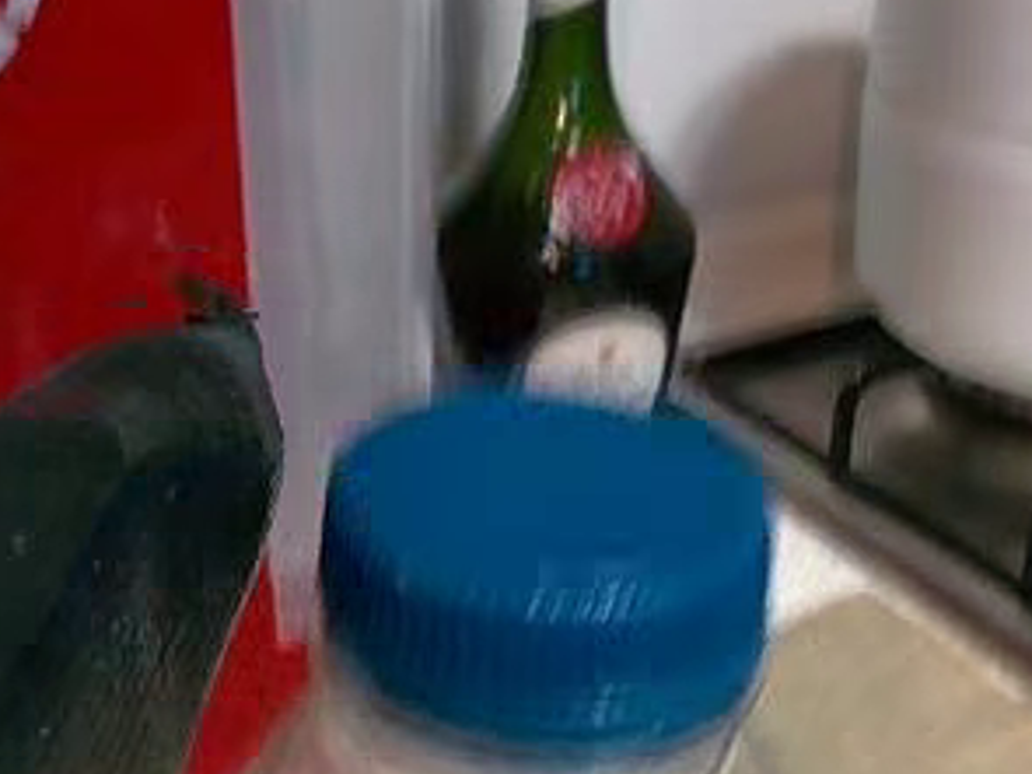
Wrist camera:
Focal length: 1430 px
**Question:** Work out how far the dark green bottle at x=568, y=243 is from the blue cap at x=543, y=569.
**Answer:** 38.9 cm

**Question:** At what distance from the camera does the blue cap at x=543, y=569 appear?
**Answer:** 8.5 cm

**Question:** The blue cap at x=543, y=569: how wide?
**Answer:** 2.8 cm

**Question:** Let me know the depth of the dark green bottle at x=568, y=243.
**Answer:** 47.3 cm

